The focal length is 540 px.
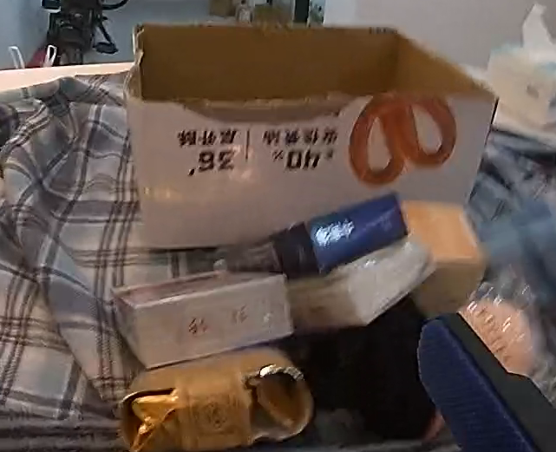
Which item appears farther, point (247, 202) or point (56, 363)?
point (247, 202)

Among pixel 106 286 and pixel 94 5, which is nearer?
pixel 106 286

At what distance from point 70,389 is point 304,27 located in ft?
0.960

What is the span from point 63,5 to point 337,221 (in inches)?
80.38

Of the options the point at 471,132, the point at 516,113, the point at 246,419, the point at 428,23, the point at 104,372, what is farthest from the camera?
the point at 428,23

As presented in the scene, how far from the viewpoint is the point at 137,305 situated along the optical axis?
17.5cm

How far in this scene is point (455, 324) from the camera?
4.16 inches

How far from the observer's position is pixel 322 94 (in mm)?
404

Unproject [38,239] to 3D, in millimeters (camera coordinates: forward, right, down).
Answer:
(265, -127, 9)

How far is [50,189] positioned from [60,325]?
13.3 centimetres

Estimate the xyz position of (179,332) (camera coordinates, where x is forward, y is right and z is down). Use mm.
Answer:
(179, -33, 37)

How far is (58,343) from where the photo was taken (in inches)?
9.22

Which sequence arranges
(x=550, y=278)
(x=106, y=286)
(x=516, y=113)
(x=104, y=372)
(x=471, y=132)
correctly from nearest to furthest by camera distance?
(x=104, y=372) < (x=550, y=278) < (x=106, y=286) < (x=471, y=132) < (x=516, y=113)

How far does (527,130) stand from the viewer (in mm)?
515

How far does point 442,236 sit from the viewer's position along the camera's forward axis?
268mm

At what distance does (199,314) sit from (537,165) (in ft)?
1.103

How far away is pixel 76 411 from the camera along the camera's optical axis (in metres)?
0.208

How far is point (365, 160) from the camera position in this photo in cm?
29.8

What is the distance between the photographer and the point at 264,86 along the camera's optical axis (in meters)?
0.392

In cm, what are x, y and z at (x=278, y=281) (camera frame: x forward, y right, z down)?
(19.5, 0.1, 2.0)

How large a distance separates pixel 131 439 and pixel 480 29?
1.838 m

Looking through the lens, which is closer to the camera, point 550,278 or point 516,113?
point 550,278

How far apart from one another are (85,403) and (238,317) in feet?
0.280
